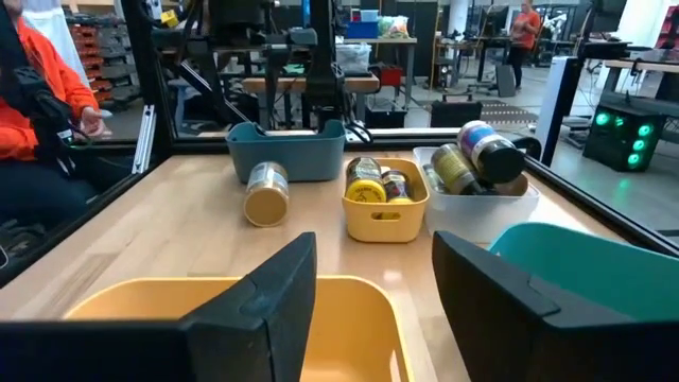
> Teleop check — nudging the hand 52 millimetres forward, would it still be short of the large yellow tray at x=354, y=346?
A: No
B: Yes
B: Yes
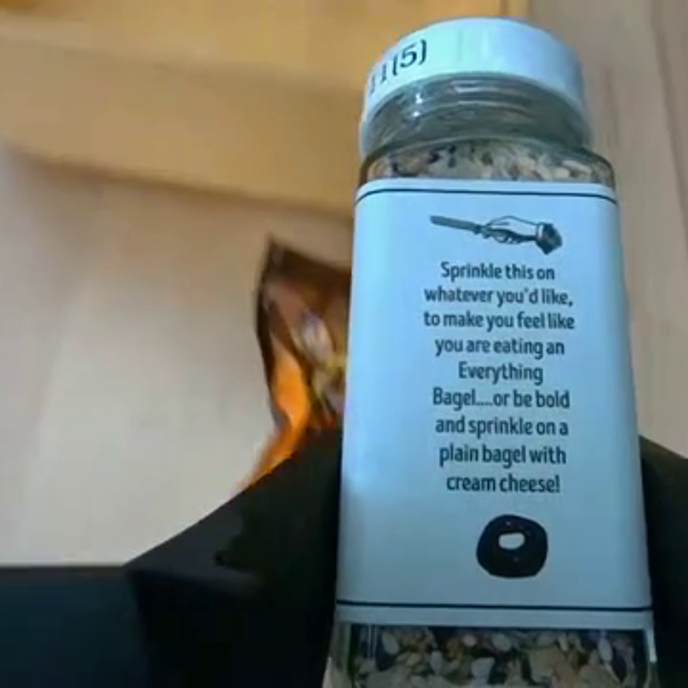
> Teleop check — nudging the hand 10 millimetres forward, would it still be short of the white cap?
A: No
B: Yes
B: Yes
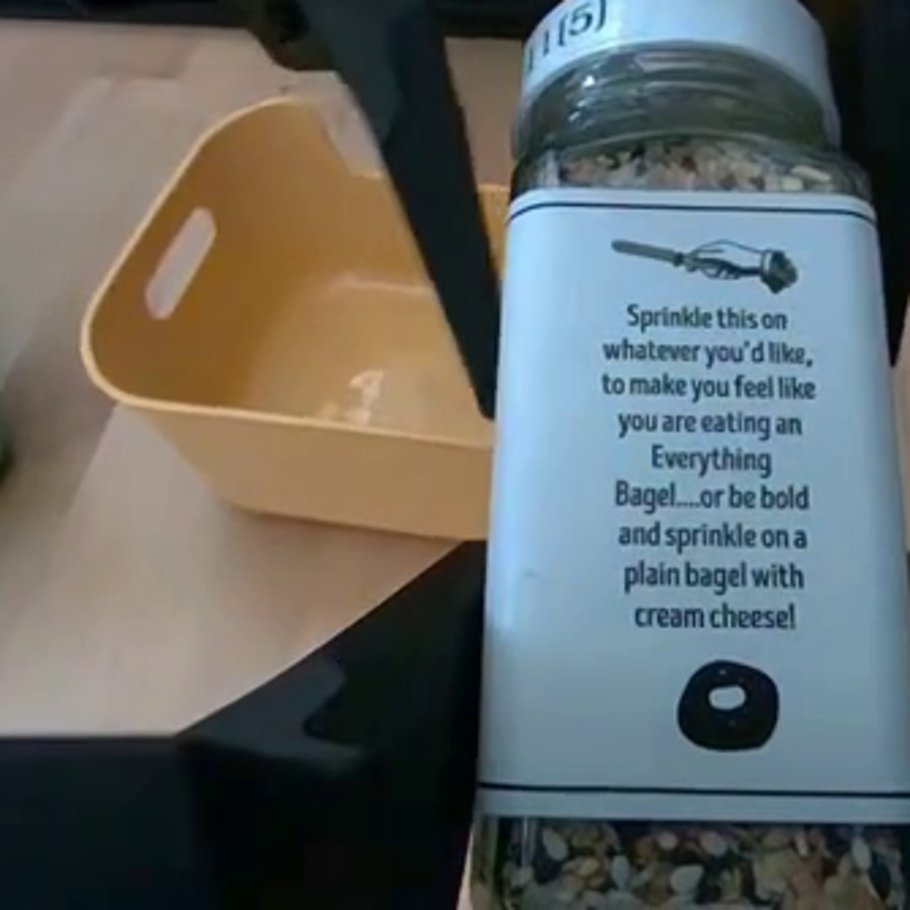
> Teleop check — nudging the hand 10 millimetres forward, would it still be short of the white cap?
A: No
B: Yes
B: Yes
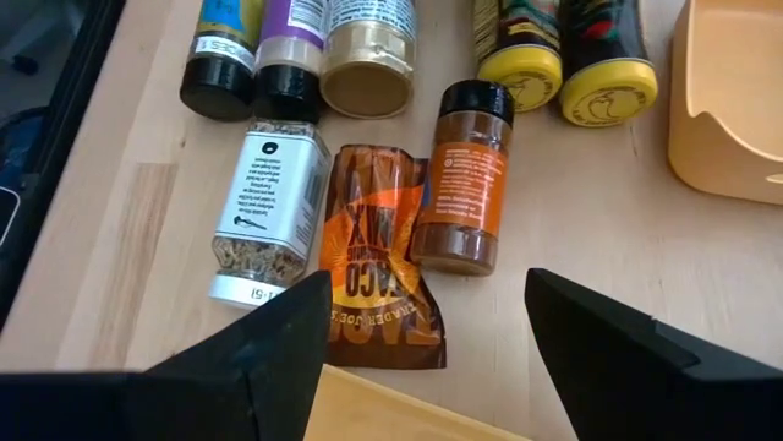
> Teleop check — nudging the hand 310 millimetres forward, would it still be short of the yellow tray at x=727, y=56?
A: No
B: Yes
A: No
